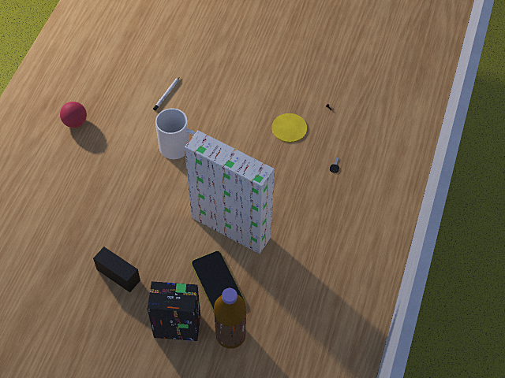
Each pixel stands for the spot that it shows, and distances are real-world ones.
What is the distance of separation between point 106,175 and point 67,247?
0.215 metres

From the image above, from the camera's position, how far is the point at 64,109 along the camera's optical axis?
2140 millimetres

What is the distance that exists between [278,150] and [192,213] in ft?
0.943

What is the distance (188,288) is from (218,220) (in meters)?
0.246

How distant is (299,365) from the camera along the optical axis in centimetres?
185.2

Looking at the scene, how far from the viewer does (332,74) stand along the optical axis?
2.288m

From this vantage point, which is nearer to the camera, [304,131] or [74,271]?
[74,271]

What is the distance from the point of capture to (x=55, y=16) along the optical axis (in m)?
2.391

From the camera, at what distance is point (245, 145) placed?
7.093ft

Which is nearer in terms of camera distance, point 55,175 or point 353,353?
point 353,353

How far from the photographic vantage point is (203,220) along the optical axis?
2.022 m

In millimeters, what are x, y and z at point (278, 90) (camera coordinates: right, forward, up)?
(70, 2257, 259)

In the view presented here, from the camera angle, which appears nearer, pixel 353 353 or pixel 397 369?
pixel 397 369

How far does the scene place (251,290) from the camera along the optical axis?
6.382 ft

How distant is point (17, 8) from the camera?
3530 millimetres

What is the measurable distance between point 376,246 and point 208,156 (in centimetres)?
48.8

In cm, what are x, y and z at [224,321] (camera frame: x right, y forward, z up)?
(-5.7, 175.2, -27.2)
